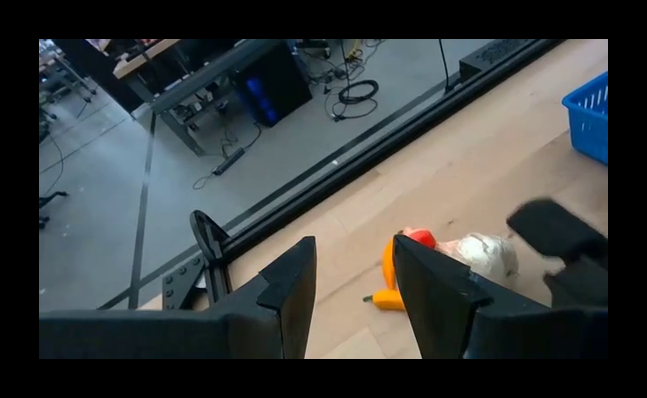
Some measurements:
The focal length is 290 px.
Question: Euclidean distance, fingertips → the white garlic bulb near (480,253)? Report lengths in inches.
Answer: around 5.6 in

